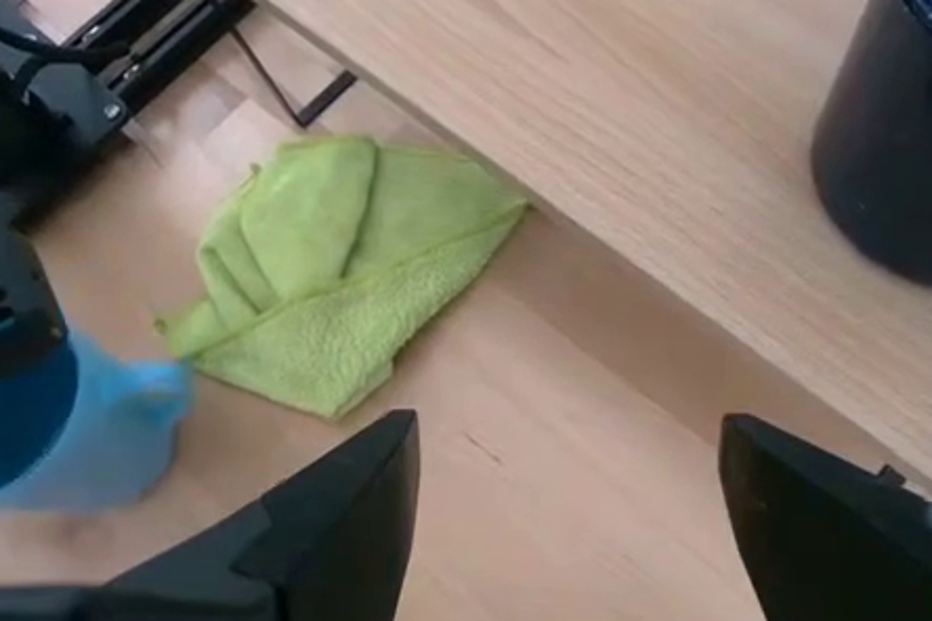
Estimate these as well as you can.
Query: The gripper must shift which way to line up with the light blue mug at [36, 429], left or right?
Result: Left
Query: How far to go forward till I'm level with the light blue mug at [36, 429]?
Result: Around 0.162 m
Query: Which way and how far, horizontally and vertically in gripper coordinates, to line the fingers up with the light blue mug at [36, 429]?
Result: Left 0.221 m and down 0.089 m
